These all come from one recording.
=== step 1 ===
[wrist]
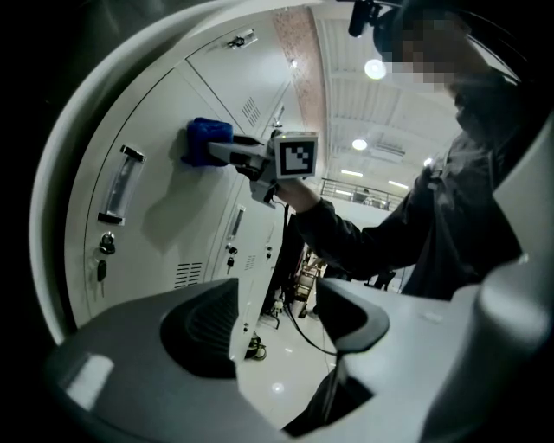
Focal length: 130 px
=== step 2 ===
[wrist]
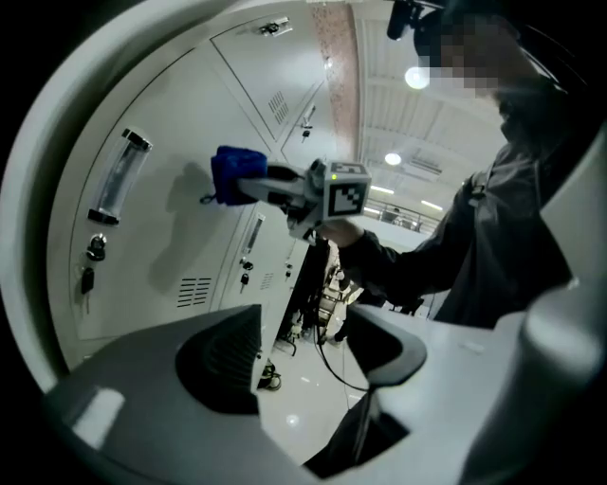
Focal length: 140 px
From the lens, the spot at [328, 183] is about 164 mm away.
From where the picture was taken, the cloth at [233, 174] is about 163 mm away.
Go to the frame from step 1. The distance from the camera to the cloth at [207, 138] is 173 mm.
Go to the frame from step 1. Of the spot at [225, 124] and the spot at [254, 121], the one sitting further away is the spot at [254, 121].
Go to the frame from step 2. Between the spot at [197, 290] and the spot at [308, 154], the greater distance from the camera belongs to the spot at [308, 154].
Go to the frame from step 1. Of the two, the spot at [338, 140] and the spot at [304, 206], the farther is the spot at [338, 140].
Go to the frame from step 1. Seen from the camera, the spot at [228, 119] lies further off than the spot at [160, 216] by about 64 mm.
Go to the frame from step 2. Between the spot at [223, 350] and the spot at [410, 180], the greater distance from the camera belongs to the spot at [410, 180].
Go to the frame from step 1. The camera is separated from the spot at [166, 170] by 166 mm.
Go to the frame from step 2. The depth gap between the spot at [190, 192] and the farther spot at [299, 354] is 1302 mm.
